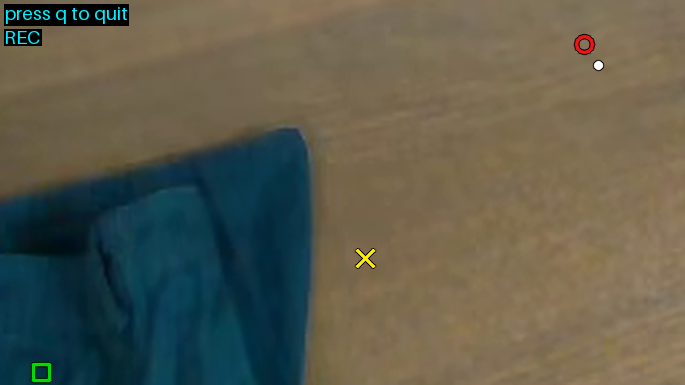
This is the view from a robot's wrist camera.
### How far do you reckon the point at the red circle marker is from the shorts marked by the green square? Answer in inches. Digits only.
14.0

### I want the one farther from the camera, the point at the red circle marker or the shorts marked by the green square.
point at the red circle marker

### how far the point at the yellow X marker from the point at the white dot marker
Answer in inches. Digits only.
7.3

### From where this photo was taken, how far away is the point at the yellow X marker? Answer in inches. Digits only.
18.2

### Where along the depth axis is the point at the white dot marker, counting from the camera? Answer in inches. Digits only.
20.4

